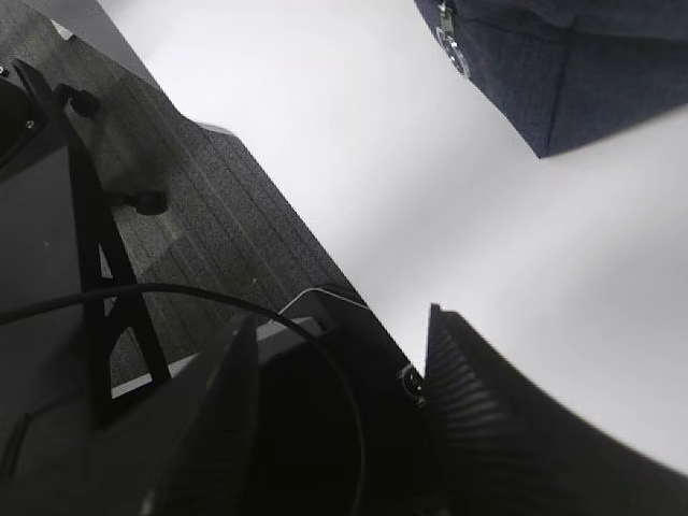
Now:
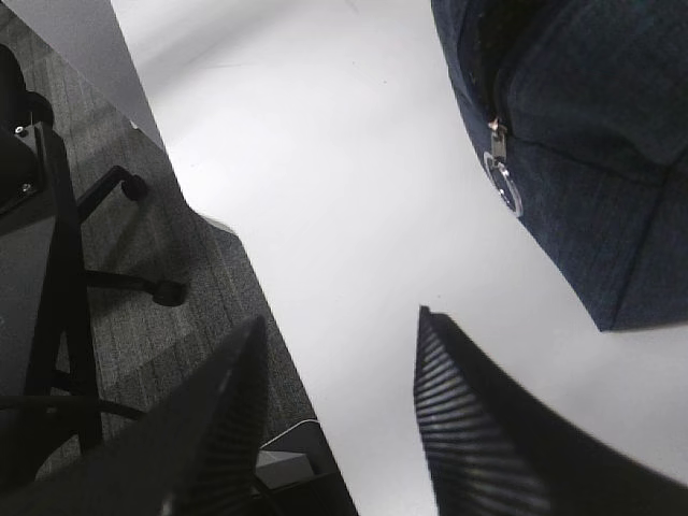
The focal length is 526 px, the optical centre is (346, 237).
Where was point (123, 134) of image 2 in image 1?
[54, 48]
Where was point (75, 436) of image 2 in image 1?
[130, 328]
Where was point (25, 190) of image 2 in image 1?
[30, 127]
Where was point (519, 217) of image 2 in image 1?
[468, 78]
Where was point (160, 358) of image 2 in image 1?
[159, 263]
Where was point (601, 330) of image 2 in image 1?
[540, 157]
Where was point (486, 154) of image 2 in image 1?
[437, 29]
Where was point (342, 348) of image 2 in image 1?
[344, 210]
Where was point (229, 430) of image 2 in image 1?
on the gripper
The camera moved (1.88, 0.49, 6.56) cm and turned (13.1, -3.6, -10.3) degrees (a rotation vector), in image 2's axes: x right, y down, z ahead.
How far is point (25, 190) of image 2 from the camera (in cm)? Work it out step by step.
In image 1: (30, 127)
Lens distortion: small
Corrected for the turn = (30, 127) rotated by (-13.1, 3.6, 10.3) degrees = (95, 202)
Parallax in x = 95 - 25 = 70 px
Pixels from centre = 95 - 346 = -251 px
Depth = (focal length * move right - pixels from centre * move ahead) / parallax = (526 * 1.88 - (-251) * 6.56) / 70 = (988.88 - (-1646.56)) / 70 = 2635.44 / 70 = 37.6 cm
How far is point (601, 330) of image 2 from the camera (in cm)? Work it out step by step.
In image 1: (540, 157)
Lens distortion: small
Corrected for the turn = (540, 157) rotated by (-13.1, 3.6, 10.3) degrees = (579, 317)
Parallax in x = 579 - 601 = -22 px
Pixels from centre = 579 - 346 = 233 px
Depth = (focal length * move right - pixels from centre * move ahead) / parallax = (526 * 1.88 - 233 * 6.56) / (-22) = (988.88 - 1528.48) / (-22) = -539.6 / (-22) = 24.5 cm
